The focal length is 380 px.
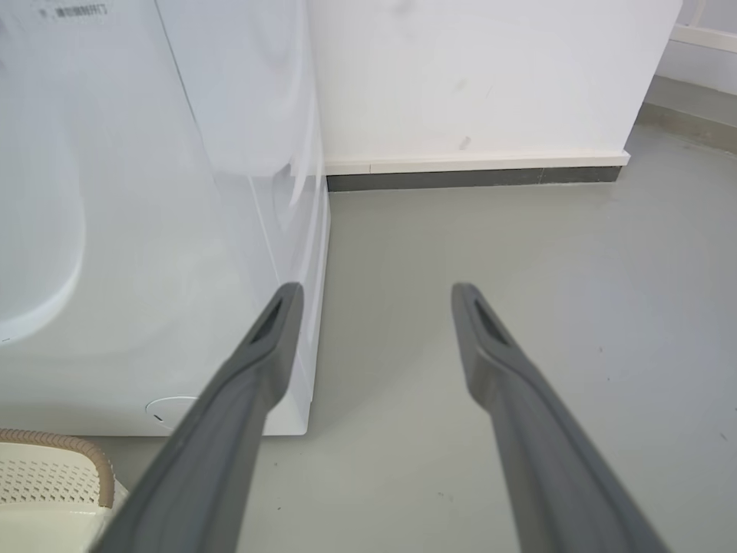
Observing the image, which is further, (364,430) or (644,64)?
(644,64)

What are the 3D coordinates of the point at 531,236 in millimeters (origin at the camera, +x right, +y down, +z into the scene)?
(335, -84, 770)

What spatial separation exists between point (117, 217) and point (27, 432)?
295 mm

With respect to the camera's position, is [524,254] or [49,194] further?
[524,254]

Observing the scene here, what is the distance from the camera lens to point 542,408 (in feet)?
0.24

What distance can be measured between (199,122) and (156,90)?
0.95 inches

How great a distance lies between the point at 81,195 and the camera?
218 mm

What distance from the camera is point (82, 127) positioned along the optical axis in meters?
0.19

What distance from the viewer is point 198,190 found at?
0.22 metres

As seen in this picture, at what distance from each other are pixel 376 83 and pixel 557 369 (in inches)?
24.27

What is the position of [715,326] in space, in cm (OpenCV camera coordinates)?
(57.4, 8.2, 59.9)

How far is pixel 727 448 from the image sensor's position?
466 millimetres

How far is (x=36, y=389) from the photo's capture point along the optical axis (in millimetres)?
384

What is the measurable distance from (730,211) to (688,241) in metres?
0.19

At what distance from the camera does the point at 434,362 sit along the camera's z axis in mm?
577

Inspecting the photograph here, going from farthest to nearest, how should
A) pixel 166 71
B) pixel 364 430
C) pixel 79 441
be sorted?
pixel 364 430 → pixel 79 441 → pixel 166 71

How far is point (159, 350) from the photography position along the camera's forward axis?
0.33 meters

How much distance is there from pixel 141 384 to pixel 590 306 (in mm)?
665

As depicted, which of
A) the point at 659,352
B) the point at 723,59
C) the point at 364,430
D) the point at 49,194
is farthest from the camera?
the point at 723,59

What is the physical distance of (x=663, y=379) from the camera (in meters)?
0.54

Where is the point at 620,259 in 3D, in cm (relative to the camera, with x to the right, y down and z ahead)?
(48.4, -3.2, 71.1)

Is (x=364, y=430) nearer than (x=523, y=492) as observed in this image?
No

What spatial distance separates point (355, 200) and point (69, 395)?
2.140 ft
